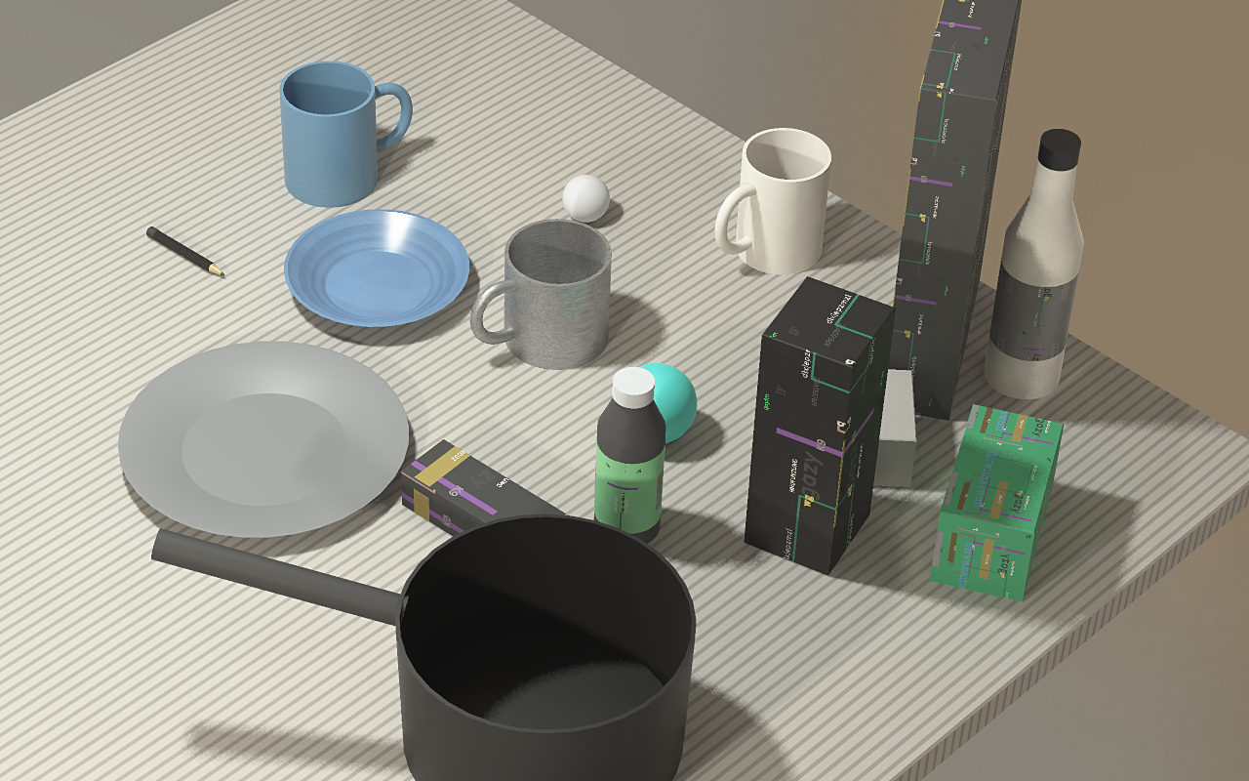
The camera is separated from the ball @ 585,198 by 2.37 m.
Along the camera's viewing axis, the bottle @ 630,457 is 2.05 m out.
The actual distance between the mug @ 779,202 and the bottle @ 630,457 is close to 0.34 m.
The distance of the ball @ 585,198 from pixel 899,223 is about 1.56 m.
